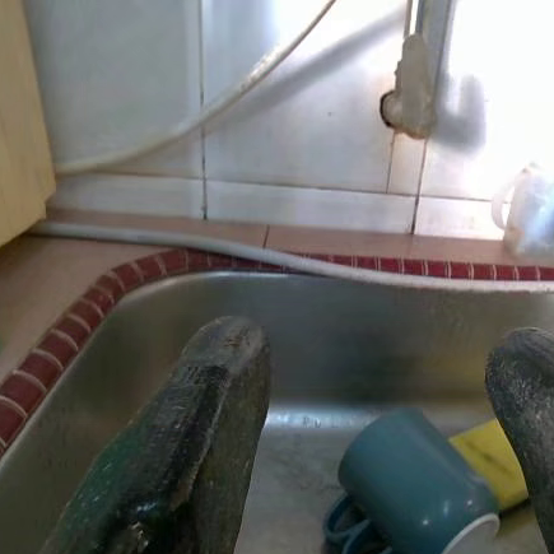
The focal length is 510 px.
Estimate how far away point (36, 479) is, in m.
0.227
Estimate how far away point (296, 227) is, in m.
0.460
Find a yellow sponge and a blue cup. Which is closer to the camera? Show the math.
Yellow sponge: pixel (484, 445), depth: about 41.7 cm
Blue cup: pixel (415, 508), depth: about 32.2 cm
Compare the depths: 32.2 < 41.7
Closer: blue cup
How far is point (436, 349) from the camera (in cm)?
42.8
